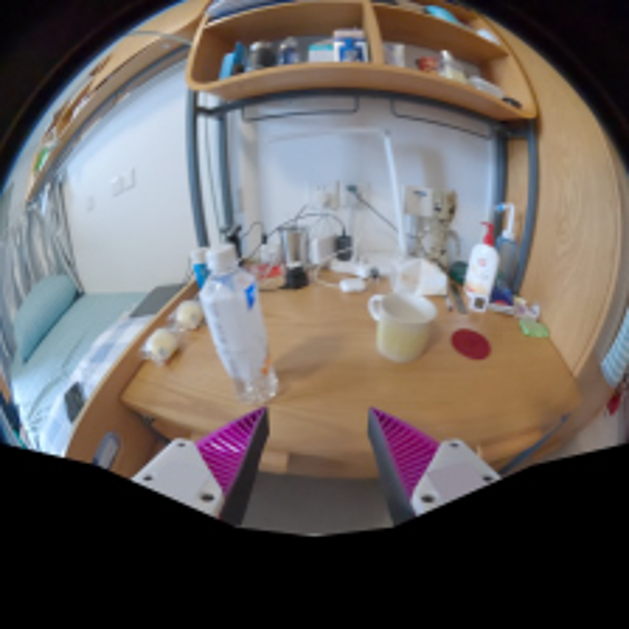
[request] Give me the difference in range between the spot at pixel x=276, y=189 and the white bottle located at x=481, y=270, the first being farther. Give it in centimeters. Round it.
[reply] 18 cm
[request] How much distance separates the camera from the spot at pixel x=363, y=116? Give it in centimeters. Round it.
[reply] 50 cm
[request] Which one is closer to the lens, the spot at pixel x=391, y=206 or the wooden desk located at x=324, y=372, in this image?
[reply] the wooden desk located at x=324, y=372
[request] How far into the scene is the spot at pixel x=164, y=169, counting from the camera? Give it in centimeters. Round it.
[reply] 63 cm
[request] Say the depth of the cream-coloured cup located at x=405, y=327. Give it in centimeters. Round it.
[reply] 32 cm
